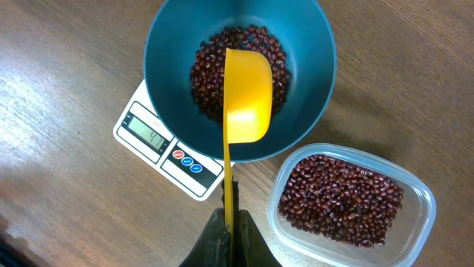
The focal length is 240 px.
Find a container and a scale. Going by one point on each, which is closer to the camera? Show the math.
Container: pixel (409, 232), depth ~ 25.3 cm
Scale: pixel (193, 170), depth ~ 30.8 cm
Depths: 25.3 < 30.8
Closer to the camera: container
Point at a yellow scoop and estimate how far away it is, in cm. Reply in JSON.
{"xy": [247, 73], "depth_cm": 13.6}
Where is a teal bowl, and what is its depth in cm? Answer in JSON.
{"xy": [189, 19], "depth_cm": 23.8}
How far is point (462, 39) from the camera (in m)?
0.284
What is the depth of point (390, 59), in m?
0.293
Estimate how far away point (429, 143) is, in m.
0.300
